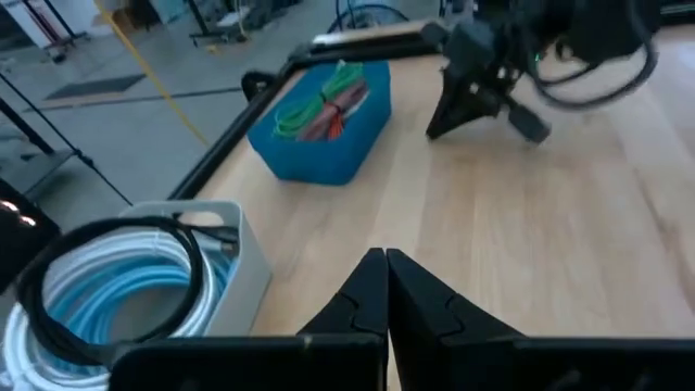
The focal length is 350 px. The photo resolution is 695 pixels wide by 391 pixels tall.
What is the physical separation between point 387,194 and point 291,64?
1.387 feet

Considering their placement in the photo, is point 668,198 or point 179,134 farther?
point 179,134

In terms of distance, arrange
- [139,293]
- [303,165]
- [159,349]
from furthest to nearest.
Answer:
1. [303,165]
2. [139,293]
3. [159,349]

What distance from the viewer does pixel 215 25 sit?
4.037 metres

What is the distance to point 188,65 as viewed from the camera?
3773mm

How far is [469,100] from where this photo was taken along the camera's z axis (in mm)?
382

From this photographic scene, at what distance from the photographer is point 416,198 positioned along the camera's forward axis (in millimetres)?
361

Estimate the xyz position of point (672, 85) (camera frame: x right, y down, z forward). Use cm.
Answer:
(36.4, -12.9, 39.3)

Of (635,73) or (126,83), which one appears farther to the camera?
(126,83)

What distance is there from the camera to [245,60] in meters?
3.435

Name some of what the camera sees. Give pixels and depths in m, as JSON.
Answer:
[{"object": "blue bin", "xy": [325, 120], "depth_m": 0.430}, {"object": "white bin", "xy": [109, 293], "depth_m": 0.280}]

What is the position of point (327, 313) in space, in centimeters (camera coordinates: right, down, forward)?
(-0.4, 2.2, 6.7)

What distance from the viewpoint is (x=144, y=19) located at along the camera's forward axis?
4.950 meters

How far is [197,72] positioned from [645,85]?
3863 millimetres

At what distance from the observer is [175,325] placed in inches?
9.54

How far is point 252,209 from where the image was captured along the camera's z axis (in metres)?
0.414

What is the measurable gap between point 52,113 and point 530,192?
15.505 feet

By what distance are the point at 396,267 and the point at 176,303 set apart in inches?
11.09
